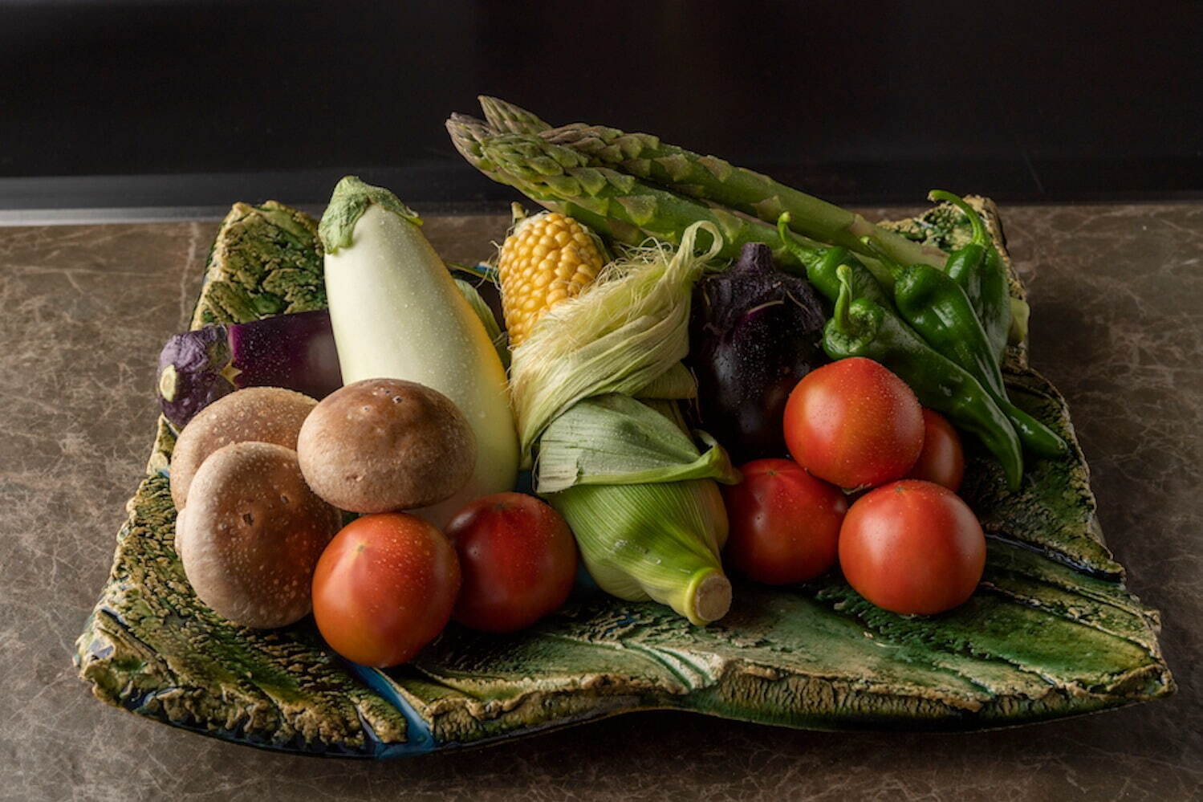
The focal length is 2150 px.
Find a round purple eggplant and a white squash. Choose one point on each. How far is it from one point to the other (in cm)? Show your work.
Round purple eggplant: at (751, 352), depth ≈ 92.1 cm
White squash: at (412, 327), depth ≈ 92.5 cm
Offset across the image ≈ 14.6 cm
Depth offset = 92.5 − 92.1 = 0.4 cm
Total distance = √(offset across the image² + depth offset²) = √(14.6² + 0.4²) = 14.6 cm
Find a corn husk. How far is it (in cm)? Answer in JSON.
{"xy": [609, 334], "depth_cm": 91.0}
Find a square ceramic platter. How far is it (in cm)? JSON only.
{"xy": [615, 645], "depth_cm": 85.0}
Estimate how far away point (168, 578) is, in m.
0.873
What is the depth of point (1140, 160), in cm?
134.9
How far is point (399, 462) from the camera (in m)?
0.835
